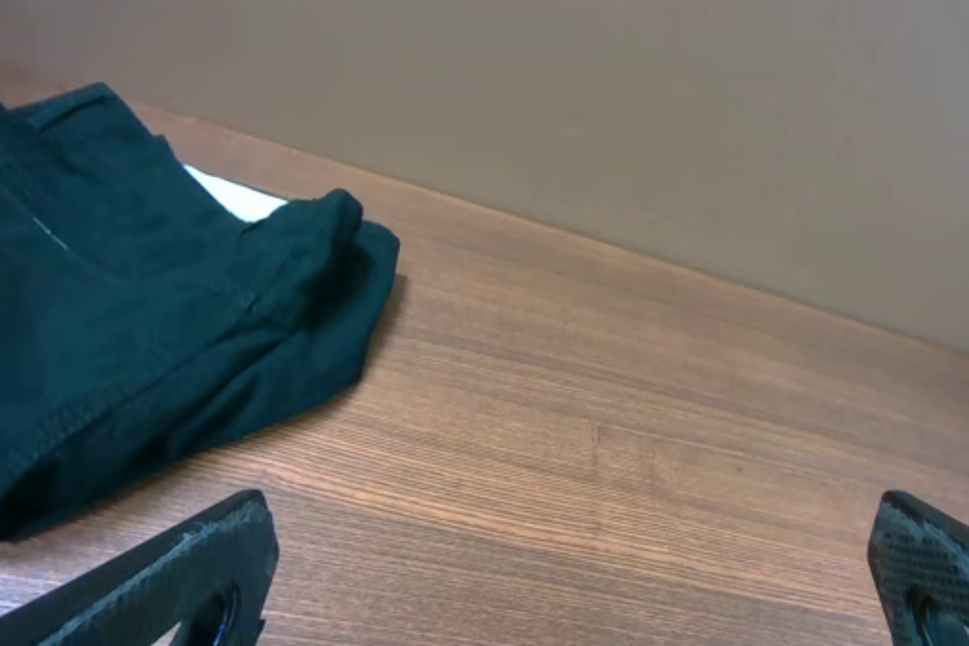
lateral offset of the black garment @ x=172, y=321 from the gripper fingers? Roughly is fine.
Close to 8 inches left.

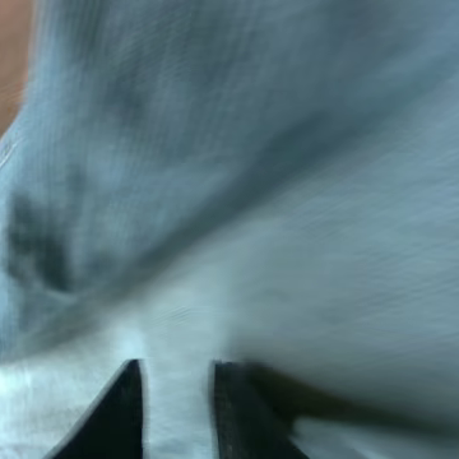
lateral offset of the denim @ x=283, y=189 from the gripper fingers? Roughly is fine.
Close to 1 inch right.

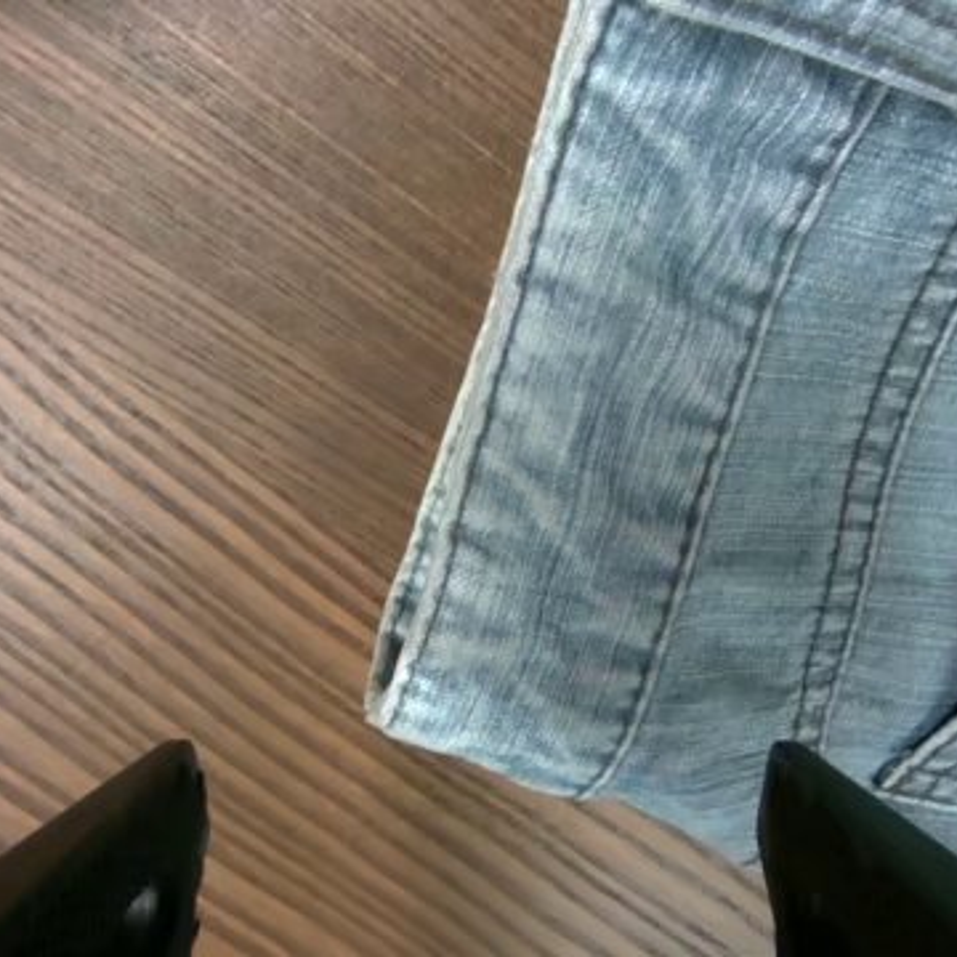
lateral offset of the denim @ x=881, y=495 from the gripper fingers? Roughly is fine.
Close to 3 inches right.

